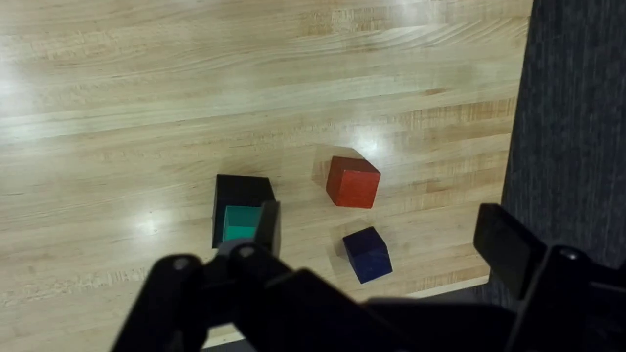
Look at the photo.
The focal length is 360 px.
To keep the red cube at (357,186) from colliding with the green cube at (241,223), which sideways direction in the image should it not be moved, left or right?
left
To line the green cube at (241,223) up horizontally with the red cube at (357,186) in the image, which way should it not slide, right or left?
left
